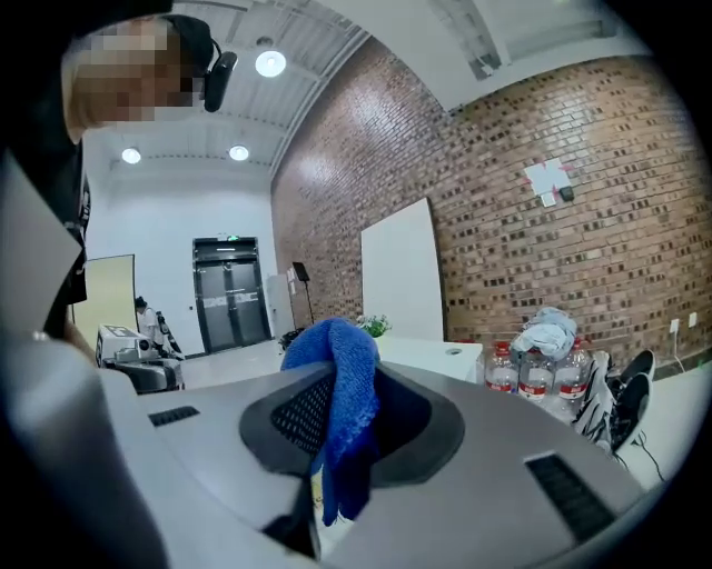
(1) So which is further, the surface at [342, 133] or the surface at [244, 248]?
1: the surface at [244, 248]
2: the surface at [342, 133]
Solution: 1
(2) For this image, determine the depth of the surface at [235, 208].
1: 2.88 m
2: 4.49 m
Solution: 2
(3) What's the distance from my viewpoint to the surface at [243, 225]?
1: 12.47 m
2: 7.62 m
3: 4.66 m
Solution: 3
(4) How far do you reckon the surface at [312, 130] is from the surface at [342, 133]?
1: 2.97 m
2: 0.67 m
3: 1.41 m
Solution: 3
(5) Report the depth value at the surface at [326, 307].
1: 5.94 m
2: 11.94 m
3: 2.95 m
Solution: 3
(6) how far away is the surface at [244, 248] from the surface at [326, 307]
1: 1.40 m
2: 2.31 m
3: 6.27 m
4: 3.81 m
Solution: 4
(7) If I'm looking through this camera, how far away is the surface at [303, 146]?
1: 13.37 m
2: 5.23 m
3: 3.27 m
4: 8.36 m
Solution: 3
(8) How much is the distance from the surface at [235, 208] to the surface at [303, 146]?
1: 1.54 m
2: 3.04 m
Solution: 2
